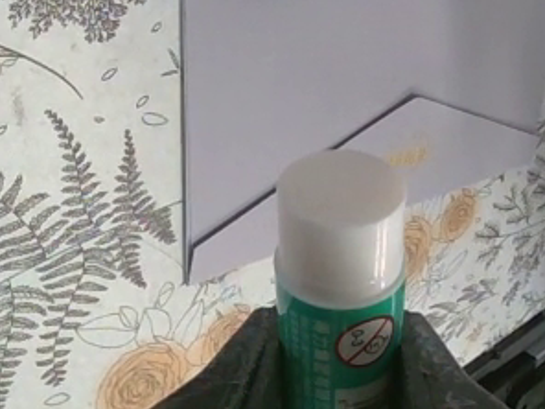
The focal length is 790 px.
Along the optical axis, point <23, 397> is offset behind point <326, 325> by 16.4cm.
The direct distance between point <87, 63> and point <203, 262> works out to 9.2cm.
The camera sees point <203, 262> at a depth of 30.5cm.
The camera is separated from point <87, 63> by 24.7cm.
In this image, the depth of point <262, 23> is roughly 28.2cm.
The distance from the camera to point <70, 363> is 28.5cm.
From the viewpoint of this photo, point <19, 325> is 26.6cm away.
In the real scene, point <326, 325> and point <23, 397> are separated by 19.4cm, point to point.
